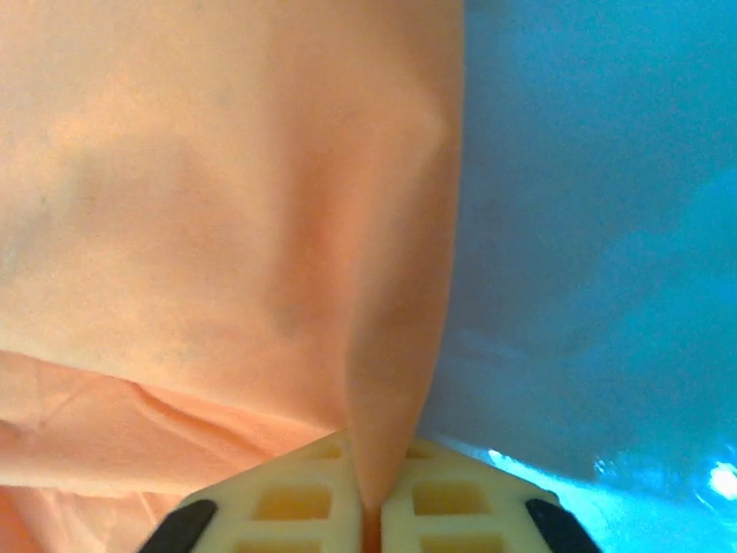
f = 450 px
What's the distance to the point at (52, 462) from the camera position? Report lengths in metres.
0.125 m
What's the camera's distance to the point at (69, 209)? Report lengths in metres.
0.106 m
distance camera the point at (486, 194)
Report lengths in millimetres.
82 mm
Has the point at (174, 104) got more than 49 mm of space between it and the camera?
Yep
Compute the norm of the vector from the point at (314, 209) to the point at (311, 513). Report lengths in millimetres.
55 mm
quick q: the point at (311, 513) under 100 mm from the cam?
Yep
